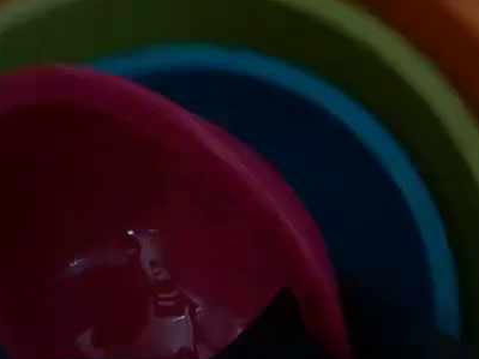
1. how far the magenta pink bowl at column 83, row 203 from gripper fingers
I need it in centimetres. Format: JSON
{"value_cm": 7.8}
